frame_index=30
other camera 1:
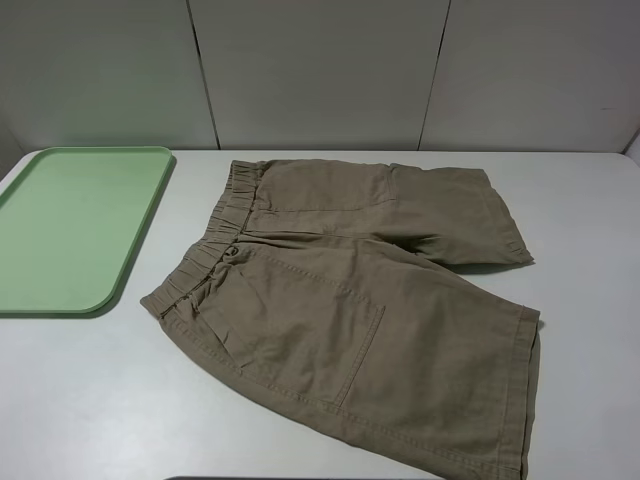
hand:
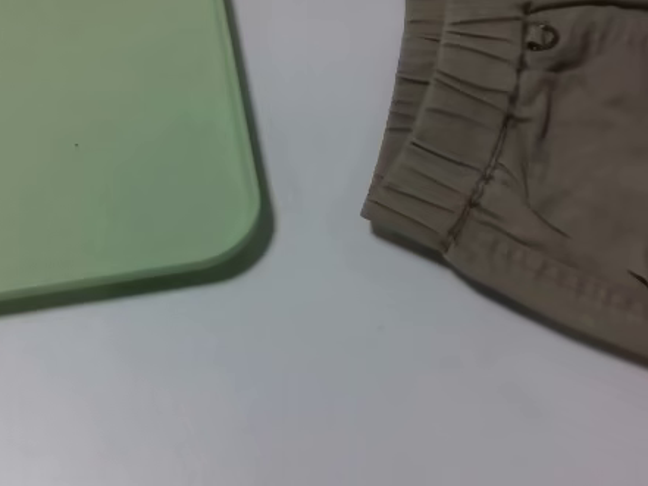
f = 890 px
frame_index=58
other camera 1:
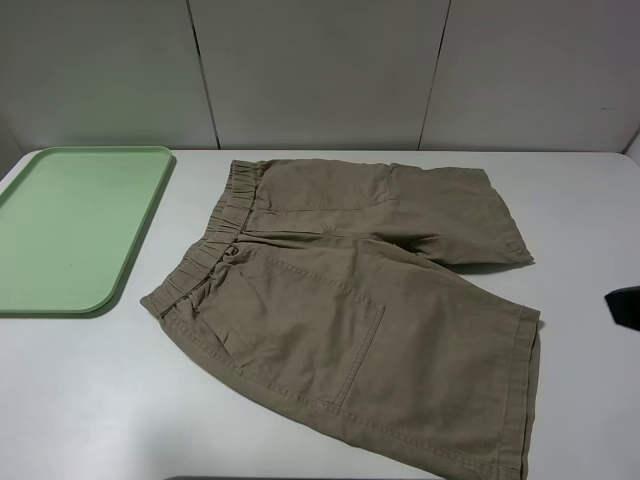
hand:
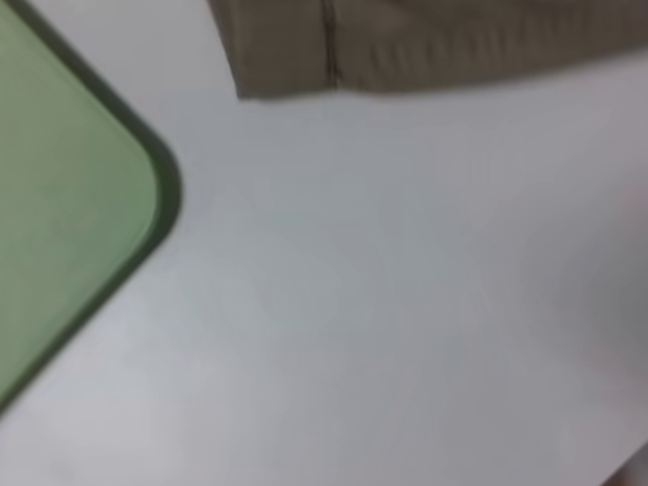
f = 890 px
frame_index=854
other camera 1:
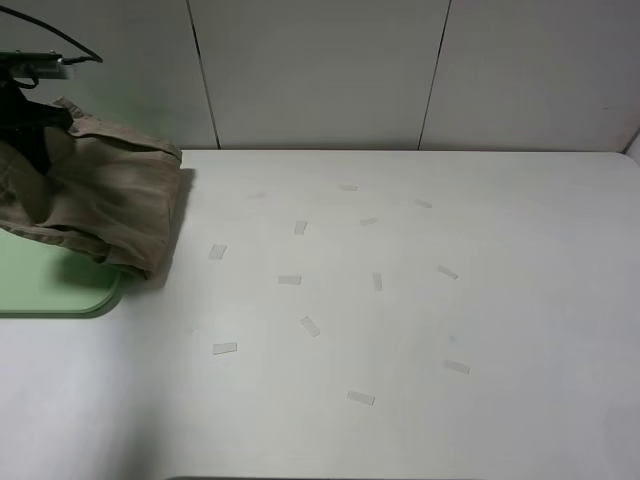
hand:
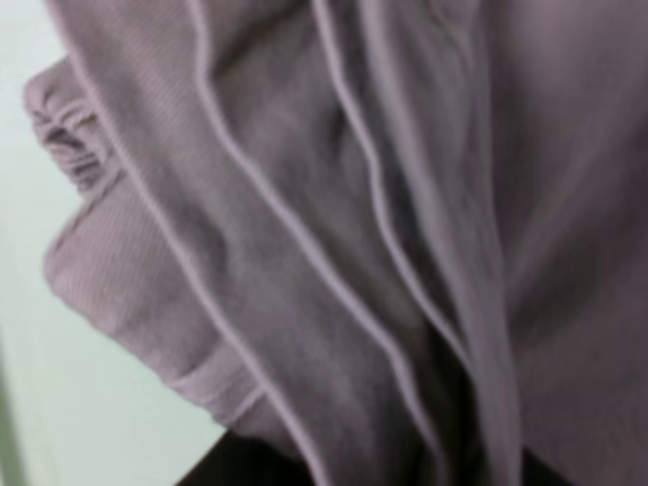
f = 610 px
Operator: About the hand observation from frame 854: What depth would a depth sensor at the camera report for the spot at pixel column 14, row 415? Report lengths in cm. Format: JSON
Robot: {"result_cm": 26.0}
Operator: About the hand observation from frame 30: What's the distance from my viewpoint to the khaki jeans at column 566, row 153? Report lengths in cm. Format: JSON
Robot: {"result_cm": 40.4}
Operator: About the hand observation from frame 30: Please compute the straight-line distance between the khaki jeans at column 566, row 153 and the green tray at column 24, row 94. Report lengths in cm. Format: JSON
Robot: {"result_cm": 26.9}
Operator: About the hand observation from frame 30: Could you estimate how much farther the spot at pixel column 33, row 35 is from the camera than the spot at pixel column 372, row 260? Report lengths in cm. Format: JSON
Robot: {"result_cm": 7.0}
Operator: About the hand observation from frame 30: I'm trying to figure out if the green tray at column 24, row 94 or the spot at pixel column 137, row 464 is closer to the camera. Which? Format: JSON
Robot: {"result": "spot at pixel column 137, row 464"}
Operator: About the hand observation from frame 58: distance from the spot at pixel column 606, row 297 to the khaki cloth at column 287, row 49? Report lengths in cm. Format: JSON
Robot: {"result_cm": 16.3}
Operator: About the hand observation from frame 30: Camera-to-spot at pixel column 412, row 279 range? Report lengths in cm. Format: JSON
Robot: {"result_cm": 40.3}
